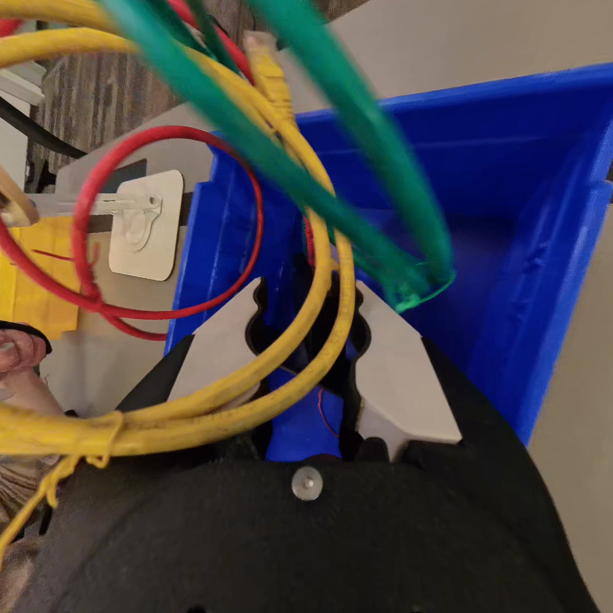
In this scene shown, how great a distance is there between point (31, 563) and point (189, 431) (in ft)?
2.217

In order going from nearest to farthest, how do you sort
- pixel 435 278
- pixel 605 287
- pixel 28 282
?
pixel 435 278 → pixel 605 287 → pixel 28 282

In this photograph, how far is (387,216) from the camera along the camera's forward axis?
0.210 m

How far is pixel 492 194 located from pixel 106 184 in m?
0.670

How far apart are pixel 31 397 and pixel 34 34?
56.2 centimetres

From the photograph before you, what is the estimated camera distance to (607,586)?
0.459ft

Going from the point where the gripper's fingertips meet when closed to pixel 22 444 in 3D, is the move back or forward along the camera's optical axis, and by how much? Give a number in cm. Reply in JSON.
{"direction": "back", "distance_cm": 10.1}

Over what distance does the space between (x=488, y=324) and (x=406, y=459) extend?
0.445 feet

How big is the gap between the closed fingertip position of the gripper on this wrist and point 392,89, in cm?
19.1

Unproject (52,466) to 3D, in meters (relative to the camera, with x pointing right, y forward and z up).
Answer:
(-0.464, 0.470, -0.293)

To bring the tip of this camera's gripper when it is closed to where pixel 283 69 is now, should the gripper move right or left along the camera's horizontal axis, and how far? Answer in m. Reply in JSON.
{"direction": "left", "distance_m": 0.026}

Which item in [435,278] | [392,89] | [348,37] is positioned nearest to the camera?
[435,278]

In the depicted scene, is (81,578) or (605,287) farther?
(605,287)

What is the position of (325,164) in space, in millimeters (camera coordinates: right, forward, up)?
(12, 171, 94)

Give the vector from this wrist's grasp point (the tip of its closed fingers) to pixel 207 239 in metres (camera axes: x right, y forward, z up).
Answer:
(-0.078, 0.049, 0.037)

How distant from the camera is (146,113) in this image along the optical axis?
1.970 metres

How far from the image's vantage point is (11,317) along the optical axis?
0.510m

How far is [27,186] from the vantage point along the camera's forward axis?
146.93 inches

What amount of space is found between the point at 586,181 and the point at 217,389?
135 mm

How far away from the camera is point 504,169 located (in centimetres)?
12.5

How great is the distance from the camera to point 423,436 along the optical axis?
62 mm

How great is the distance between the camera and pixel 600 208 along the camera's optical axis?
0.251 ft

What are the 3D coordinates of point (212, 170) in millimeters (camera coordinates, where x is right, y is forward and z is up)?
(-70, 192, 101)

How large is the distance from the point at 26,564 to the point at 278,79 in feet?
2.439

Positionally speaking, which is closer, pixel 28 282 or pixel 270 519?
pixel 270 519

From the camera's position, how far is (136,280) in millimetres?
447

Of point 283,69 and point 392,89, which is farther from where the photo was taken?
point 283,69
